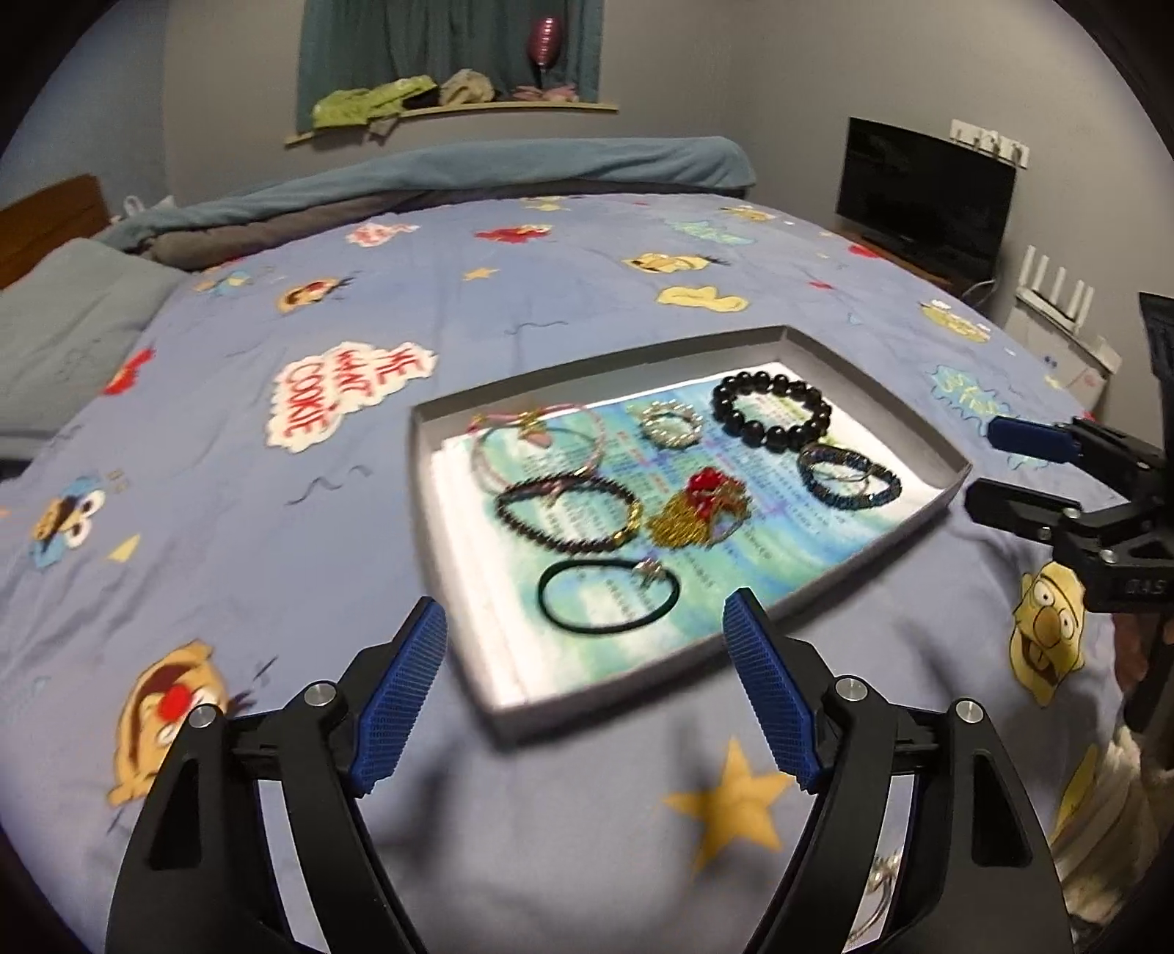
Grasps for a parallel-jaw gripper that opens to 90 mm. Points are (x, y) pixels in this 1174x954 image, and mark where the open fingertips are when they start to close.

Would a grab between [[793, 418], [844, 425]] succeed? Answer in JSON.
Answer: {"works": true}

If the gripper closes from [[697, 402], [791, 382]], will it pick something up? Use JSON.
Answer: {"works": true}

